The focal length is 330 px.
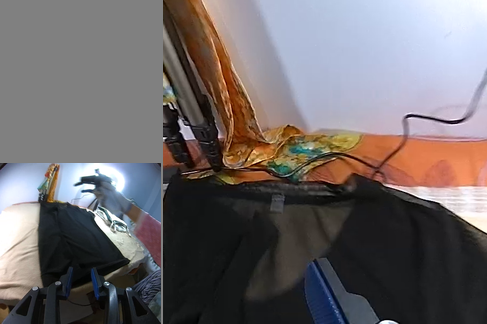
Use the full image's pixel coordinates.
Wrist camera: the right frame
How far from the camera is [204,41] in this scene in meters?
0.301

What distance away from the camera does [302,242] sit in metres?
0.301

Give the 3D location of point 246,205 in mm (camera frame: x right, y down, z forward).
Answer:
(-82, 45, 338)

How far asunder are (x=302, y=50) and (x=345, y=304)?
0.989 ft

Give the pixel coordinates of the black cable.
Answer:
(451,122)

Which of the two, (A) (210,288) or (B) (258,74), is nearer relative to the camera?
(A) (210,288)

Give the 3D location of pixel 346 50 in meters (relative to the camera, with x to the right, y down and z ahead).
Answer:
(0.028, -0.117, 0.341)

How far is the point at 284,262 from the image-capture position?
0.289 meters

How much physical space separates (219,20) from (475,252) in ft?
1.092

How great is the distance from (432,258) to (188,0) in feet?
1.046

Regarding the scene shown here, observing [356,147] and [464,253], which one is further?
[356,147]

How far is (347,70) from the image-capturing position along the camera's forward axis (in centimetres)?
35.9

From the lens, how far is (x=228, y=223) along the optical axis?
31.9cm

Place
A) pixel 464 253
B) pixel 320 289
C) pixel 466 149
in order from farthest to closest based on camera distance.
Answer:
pixel 466 149
pixel 464 253
pixel 320 289

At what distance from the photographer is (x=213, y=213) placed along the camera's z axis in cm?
33.4

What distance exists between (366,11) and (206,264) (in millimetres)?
291

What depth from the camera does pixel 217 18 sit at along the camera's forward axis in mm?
316

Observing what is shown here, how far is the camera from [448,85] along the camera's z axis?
0.349 m
